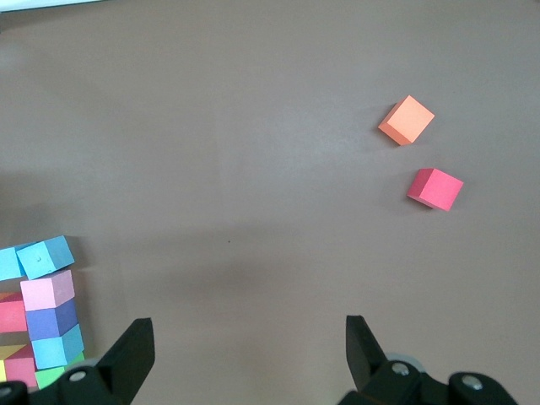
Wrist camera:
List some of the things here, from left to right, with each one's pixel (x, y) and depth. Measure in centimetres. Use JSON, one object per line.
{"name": "light blue cube", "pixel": [11, 267], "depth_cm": 60.7}
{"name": "pink cube", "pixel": [20, 365], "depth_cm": 64.9}
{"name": "light blue cube", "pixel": [42, 258], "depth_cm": 61.7}
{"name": "dark blue cube", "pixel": [53, 322], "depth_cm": 63.2}
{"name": "pink cube", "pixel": [54, 289], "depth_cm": 63.1}
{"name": "light blue cube", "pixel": [62, 350], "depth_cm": 64.0}
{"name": "orange cube", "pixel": [408, 118], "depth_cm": 58.3}
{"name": "pink cube", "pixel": [433, 187], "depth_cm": 59.7}

